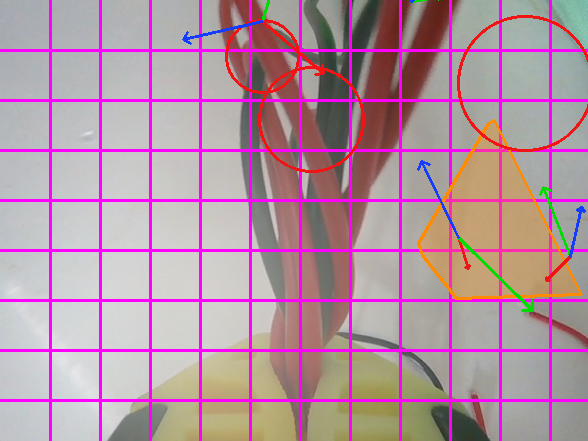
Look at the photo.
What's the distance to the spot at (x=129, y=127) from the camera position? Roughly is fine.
19 centimeters
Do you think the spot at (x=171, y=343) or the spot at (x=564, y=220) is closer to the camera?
the spot at (x=171, y=343)
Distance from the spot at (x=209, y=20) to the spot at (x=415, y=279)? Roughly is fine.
17 centimeters
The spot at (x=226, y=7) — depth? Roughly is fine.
21 centimeters
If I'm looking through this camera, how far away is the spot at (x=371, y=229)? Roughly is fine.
20 centimeters
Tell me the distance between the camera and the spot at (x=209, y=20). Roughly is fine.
20 centimeters
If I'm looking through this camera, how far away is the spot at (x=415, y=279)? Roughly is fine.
20 centimeters
